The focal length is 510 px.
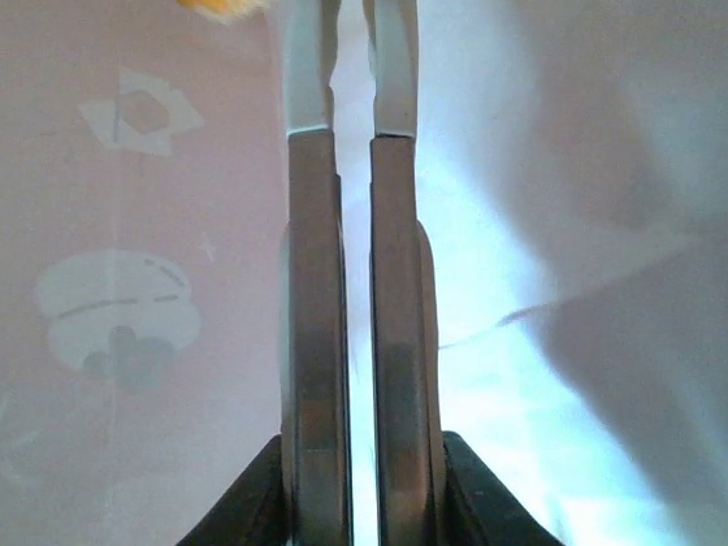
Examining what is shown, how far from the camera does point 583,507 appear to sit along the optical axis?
194mm

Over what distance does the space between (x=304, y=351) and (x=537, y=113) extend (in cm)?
13.3

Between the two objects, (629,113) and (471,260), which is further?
(471,260)

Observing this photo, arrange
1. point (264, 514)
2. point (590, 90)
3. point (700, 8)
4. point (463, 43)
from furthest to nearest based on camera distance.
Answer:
point (463, 43)
point (590, 90)
point (700, 8)
point (264, 514)

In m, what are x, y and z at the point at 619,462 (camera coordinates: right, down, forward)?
(0.092, 0.068, 0.180)

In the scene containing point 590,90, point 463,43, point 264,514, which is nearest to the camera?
point 264,514

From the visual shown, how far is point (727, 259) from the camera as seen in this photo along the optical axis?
5.76 inches

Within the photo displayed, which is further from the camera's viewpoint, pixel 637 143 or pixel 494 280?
pixel 494 280

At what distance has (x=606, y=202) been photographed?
16.4cm

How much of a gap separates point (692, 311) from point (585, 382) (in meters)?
0.04

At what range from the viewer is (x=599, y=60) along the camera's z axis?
0.514 feet

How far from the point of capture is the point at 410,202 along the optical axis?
0.276 feet

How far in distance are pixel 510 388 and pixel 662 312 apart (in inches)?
2.56

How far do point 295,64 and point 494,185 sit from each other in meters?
0.12

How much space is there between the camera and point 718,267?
148mm

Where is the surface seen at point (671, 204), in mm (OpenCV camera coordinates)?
(92, -20, 153)

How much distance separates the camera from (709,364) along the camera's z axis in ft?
0.51

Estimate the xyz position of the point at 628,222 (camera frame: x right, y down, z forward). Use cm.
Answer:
(8.4, -1.6, 16.1)

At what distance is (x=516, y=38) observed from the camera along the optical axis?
0.17 m

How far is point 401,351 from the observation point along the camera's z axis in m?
0.08

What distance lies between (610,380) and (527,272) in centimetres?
4.7

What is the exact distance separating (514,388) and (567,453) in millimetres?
31

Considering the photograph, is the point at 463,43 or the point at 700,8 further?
the point at 463,43
